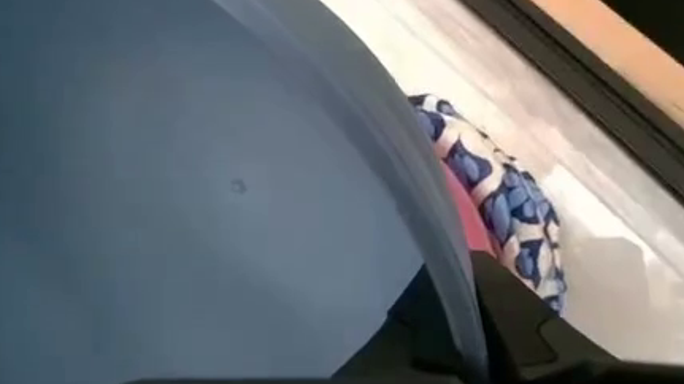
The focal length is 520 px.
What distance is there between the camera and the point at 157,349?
14.2cm

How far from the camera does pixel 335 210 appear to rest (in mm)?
112

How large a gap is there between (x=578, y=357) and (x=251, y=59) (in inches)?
3.12

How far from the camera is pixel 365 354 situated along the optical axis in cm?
6.3

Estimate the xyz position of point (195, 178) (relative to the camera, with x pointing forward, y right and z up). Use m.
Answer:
(0.128, -0.035, 0.003)

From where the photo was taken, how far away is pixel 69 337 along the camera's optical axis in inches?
5.74

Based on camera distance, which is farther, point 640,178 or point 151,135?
point 640,178

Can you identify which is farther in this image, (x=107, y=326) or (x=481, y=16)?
(x=481, y=16)

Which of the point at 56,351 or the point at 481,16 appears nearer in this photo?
the point at 56,351

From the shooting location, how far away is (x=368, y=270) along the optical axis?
11.2cm

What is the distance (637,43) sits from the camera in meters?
0.223

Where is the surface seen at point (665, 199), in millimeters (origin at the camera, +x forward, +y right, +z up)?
(221, 151, -3)

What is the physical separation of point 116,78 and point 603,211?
214mm

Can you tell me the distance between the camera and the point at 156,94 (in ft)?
0.389

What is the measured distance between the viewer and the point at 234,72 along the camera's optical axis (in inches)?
4.23

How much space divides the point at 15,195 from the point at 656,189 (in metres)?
0.245

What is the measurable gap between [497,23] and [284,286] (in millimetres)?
203

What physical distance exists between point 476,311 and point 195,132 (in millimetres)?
79

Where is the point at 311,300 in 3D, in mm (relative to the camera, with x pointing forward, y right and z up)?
(124, -7, -26)

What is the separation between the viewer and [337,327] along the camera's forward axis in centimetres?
12.0

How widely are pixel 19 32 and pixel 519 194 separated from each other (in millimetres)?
162
